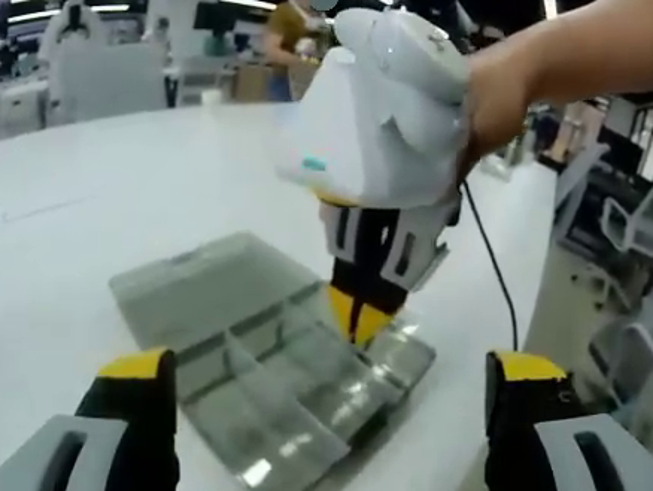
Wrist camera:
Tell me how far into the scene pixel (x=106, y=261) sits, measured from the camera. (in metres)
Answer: 0.298
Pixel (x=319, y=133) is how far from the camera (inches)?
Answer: 4.2
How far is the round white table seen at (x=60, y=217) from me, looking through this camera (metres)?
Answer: 0.340
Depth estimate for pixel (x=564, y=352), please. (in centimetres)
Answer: 128.4
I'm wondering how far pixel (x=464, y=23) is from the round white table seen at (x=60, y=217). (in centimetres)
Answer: 250.7
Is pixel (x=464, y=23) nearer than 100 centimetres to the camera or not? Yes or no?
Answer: No
